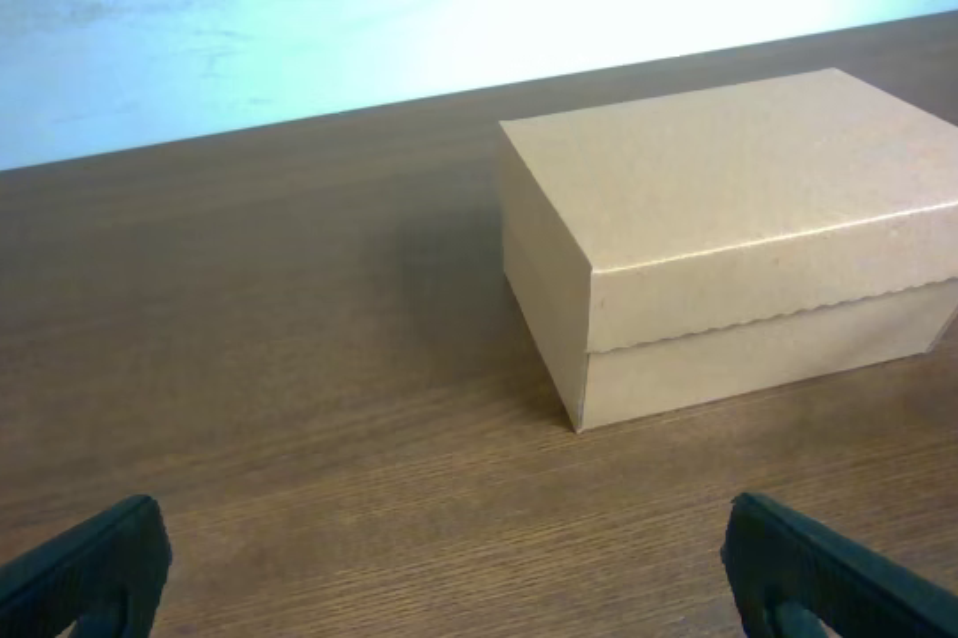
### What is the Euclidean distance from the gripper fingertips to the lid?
roughly 21.0cm

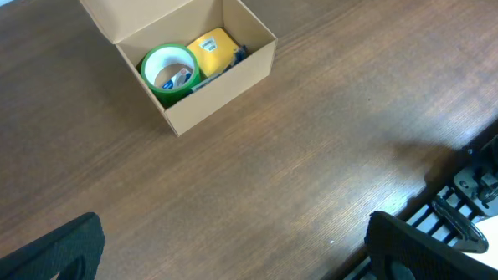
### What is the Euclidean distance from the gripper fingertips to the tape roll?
roughly 40.9cm

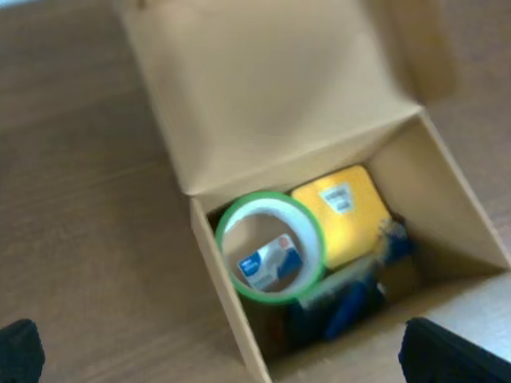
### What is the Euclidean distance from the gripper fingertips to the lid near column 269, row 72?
roughly 21.6cm

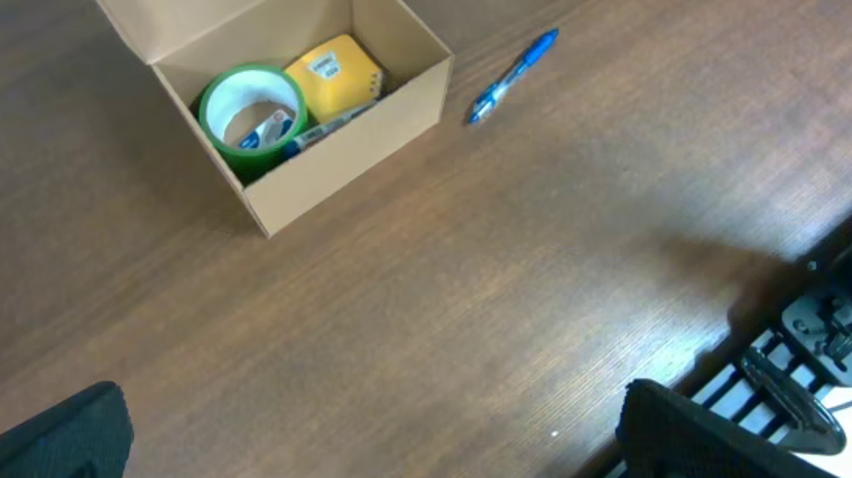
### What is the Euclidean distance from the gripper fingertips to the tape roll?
roughly 40.8cm

